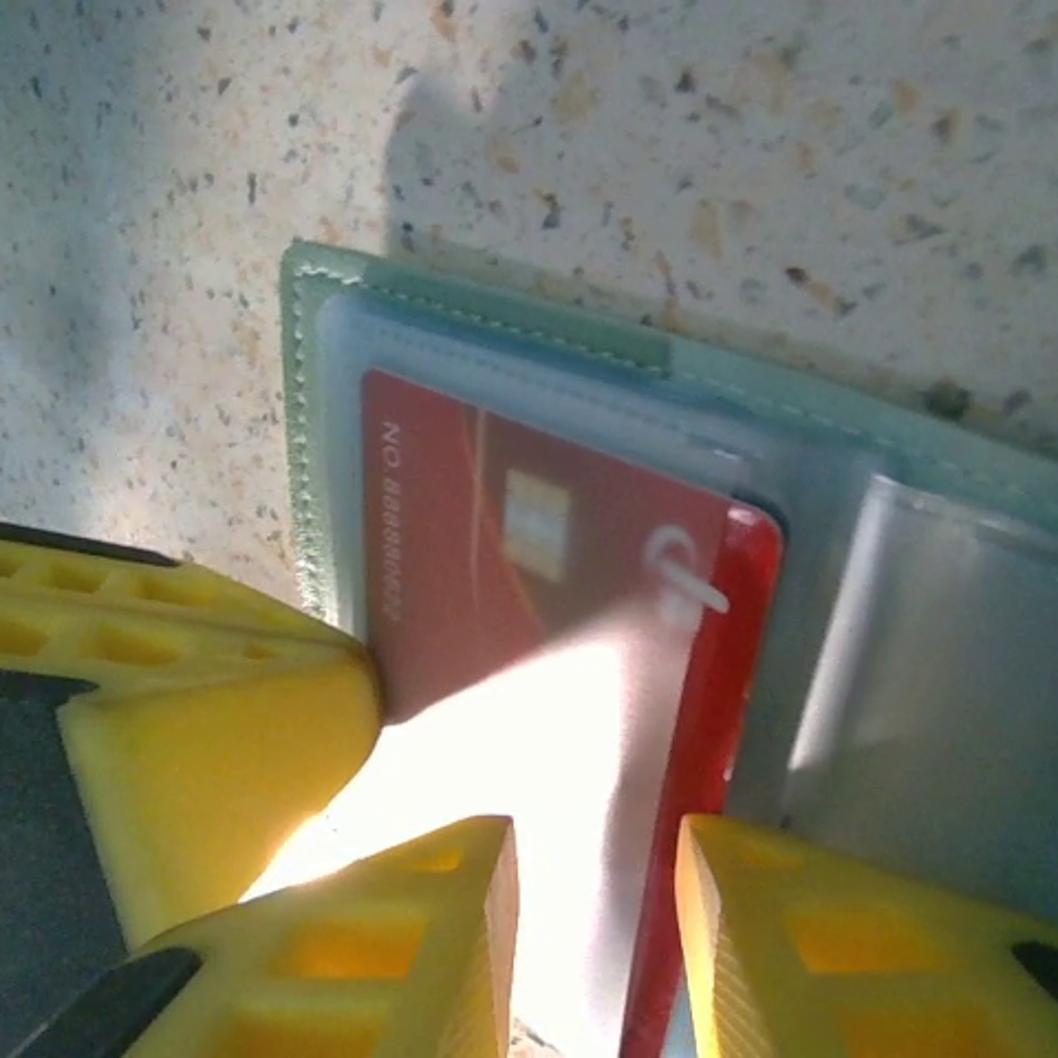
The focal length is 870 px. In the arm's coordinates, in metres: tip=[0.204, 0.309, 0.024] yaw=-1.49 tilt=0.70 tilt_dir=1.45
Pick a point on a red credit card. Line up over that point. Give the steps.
Red credit card: at (519, 541)
Where the gripper would land: (626, 836)
Offset right in the image: about -0.013 m
Offset up in the image: about 0.033 m
Image right, in the arm's axes = (cos(yaw), sin(yaw)) = (cos(-1.49), sin(-1.49)) = (0.081, -0.997)
Image up, in the arm's axes = (-sin(yaw), cos(yaw)) = (0.997, 0.081)
Move = offset right * image right + offset up * image up = -0.013 * (0.081, -0.997) + 0.033 * (0.997, 0.081) = (0.032, 0.016) m
Goal = tip + move = (0.204, 0.309) + (0.032, 0.016) = (0.236, 0.325) m
Length of the move = sqrt(0.032^2 + 0.016^2) = 0.036 m
Already lined up (within 0.02 m)? 0.036 >= 0.02, so no
